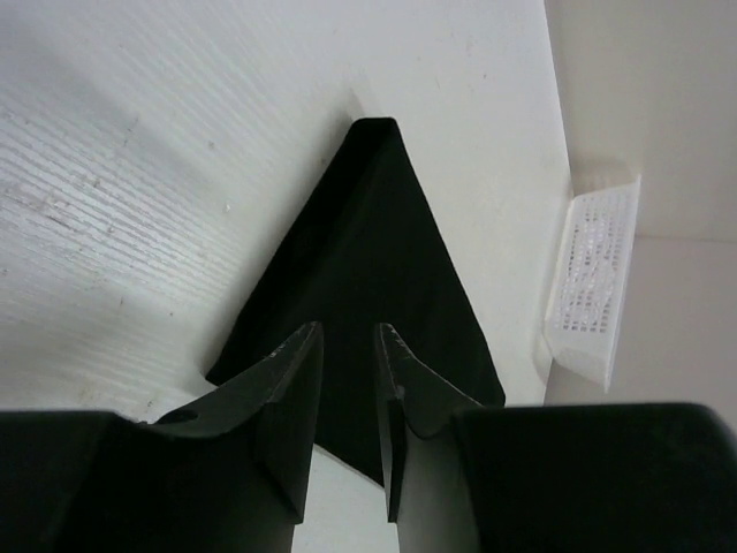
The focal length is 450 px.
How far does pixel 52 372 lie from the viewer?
0.135m

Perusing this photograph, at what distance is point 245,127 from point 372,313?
13.5 cm

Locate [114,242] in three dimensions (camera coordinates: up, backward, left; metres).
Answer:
(0.013, -0.145, 0.080)

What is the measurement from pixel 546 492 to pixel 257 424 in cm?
5.0

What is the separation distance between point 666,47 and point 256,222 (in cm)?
61.0

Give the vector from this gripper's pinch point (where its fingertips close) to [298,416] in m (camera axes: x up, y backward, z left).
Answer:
(-0.016, 0.041, 0.010)

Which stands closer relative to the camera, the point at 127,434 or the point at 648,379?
the point at 127,434

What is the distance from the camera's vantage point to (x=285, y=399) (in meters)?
0.090

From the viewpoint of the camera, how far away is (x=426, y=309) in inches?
13.28

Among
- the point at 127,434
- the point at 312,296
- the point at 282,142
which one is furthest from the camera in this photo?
the point at 312,296

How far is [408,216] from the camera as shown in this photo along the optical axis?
29.3 cm

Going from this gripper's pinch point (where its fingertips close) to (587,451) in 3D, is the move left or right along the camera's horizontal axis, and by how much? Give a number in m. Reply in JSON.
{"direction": "right", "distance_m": 0.021}

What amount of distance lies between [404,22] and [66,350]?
0.255m

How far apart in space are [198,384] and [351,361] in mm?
103

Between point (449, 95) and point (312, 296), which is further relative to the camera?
point (449, 95)

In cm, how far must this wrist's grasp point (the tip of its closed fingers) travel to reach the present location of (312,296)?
7.6

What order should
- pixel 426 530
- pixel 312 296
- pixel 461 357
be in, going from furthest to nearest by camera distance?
pixel 461 357 → pixel 312 296 → pixel 426 530

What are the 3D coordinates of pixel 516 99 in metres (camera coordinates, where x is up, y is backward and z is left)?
(0.194, -0.472, -0.166)

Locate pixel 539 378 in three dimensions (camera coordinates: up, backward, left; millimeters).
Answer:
(-168, -788, -317)

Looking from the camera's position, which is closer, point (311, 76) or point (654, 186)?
point (311, 76)

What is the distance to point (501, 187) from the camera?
18.45 inches

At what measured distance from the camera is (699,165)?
70.2 cm

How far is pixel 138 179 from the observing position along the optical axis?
0.490 feet

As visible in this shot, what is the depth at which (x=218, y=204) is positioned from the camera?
17.7 centimetres

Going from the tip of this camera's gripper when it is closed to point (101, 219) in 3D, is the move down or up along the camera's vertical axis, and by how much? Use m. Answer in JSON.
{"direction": "up", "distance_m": 0.037}

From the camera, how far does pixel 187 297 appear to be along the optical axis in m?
0.171

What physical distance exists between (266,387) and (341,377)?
0.172m
